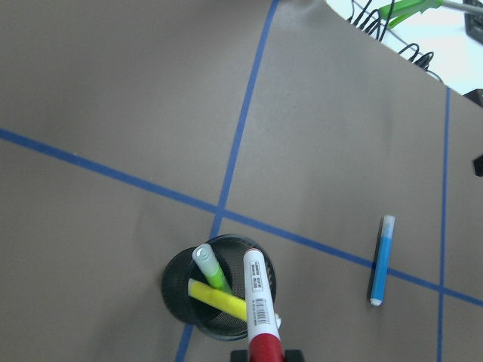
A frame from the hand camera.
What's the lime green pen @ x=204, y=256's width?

1.8 centimetres

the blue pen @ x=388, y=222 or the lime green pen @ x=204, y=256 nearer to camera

The lime green pen

